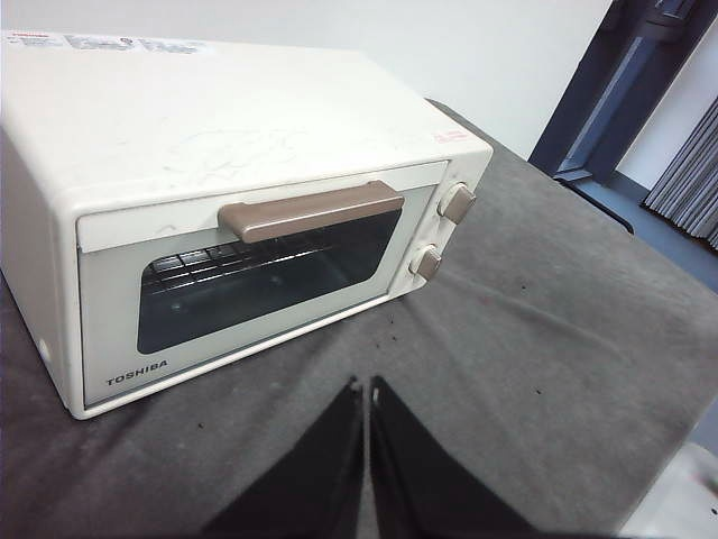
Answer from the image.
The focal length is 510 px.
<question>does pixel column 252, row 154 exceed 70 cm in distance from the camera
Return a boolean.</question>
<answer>False</answer>
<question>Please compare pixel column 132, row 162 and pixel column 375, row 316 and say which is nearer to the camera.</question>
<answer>Of pixel column 132, row 162 and pixel column 375, row 316, nearest the camera position is pixel column 132, row 162.</answer>
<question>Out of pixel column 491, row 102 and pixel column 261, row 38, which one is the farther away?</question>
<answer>Of the two, pixel column 491, row 102 and pixel column 261, row 38, the farther is pixel column 491, row 102.</answer>
